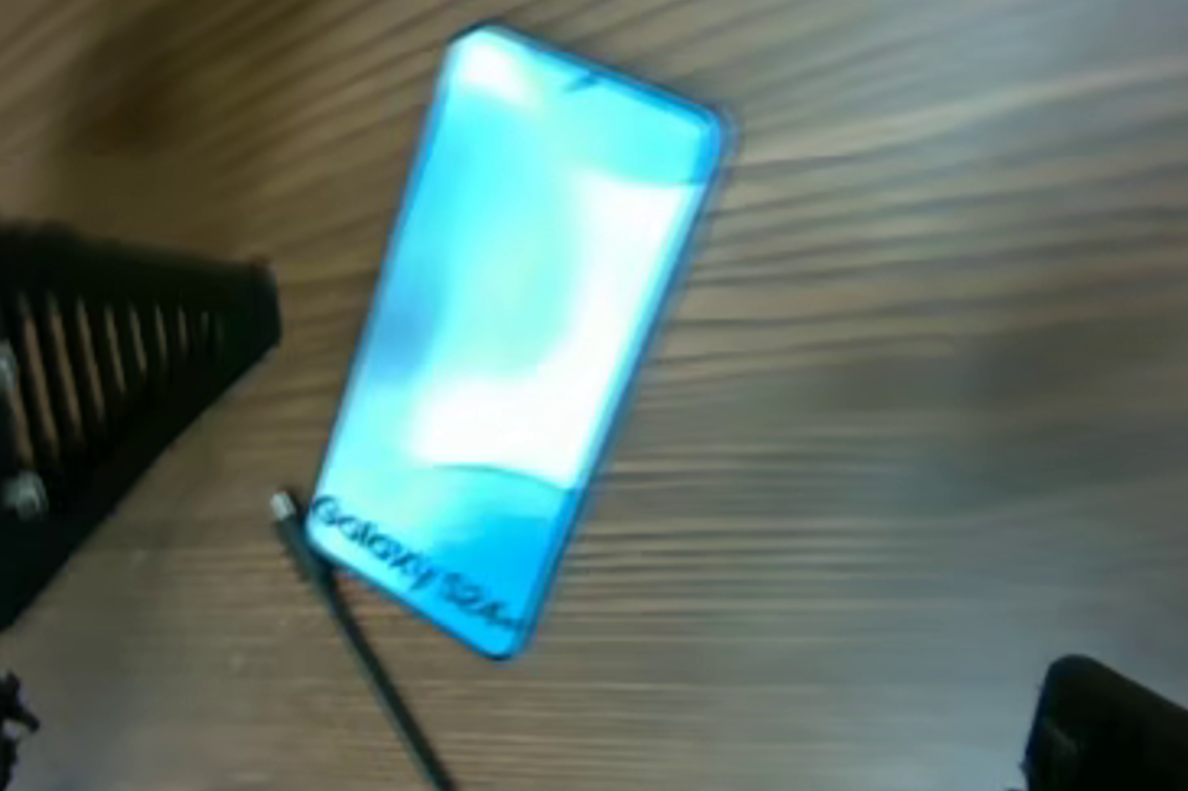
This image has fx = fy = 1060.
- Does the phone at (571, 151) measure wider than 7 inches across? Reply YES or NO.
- NO
